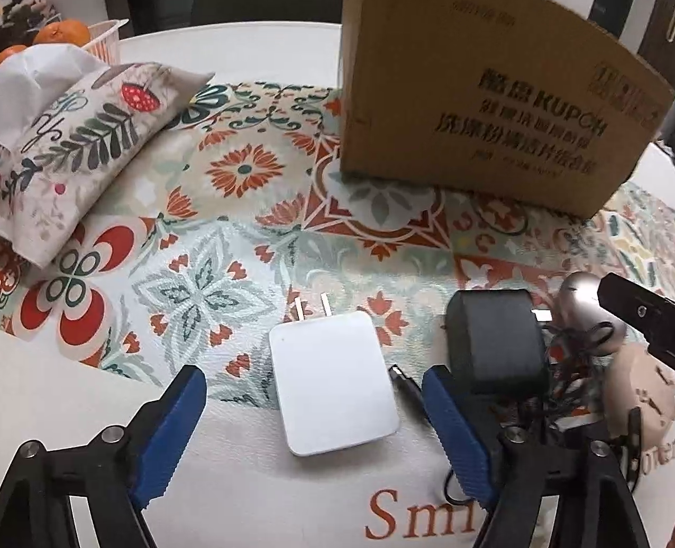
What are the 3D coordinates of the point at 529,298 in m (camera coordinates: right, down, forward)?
(0.094, 0.011, 0.139)

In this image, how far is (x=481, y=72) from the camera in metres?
0.13

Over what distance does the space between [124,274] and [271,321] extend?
0.302ft

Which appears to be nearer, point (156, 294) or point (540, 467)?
point (540, 467)

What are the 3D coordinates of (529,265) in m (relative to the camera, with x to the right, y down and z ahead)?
(0.128, -0.006, 0.190)

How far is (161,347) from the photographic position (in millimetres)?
138

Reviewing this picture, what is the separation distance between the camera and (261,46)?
1.158 feet

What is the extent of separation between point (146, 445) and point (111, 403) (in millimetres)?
84

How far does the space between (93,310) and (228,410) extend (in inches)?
3.82

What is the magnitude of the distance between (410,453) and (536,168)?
7.58 inches

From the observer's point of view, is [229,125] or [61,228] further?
[229,125]

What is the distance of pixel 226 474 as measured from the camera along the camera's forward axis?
4.44 inches

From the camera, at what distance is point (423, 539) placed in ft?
0.34

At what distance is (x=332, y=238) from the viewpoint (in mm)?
182

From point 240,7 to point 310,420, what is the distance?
68.9 cm

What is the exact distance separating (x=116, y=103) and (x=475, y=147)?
0.807 feet

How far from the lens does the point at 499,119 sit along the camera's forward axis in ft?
0.51

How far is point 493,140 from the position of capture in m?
0.17

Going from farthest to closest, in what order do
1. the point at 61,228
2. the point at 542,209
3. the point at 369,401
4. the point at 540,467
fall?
the point at 542,209 → the point at 61,228 → the point at 369,401 → the point at 540,467

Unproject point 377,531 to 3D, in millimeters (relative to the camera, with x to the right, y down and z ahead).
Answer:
(19, 109, 106)

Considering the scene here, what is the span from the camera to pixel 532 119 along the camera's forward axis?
0.15 metres

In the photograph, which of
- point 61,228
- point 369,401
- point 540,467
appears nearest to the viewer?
point 540,467

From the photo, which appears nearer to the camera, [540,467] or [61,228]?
[540,467]
